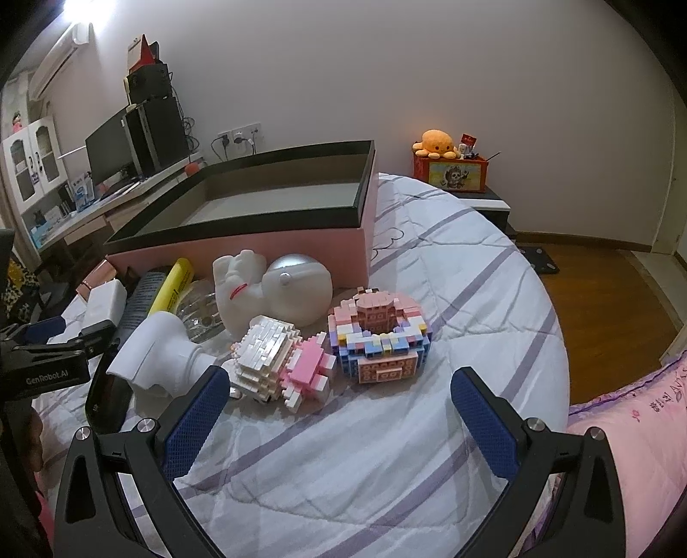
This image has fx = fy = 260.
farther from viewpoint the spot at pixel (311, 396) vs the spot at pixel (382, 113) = the spot at pixel (382, 113)
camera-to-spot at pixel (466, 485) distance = 7.6 centimetres
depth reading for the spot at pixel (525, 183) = 113.7 centimetres
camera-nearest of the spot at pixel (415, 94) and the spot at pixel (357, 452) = the spot at pixel (357, 452)
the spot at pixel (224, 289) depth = 13.6 centimetres
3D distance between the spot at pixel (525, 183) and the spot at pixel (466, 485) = 163.1 centimetres
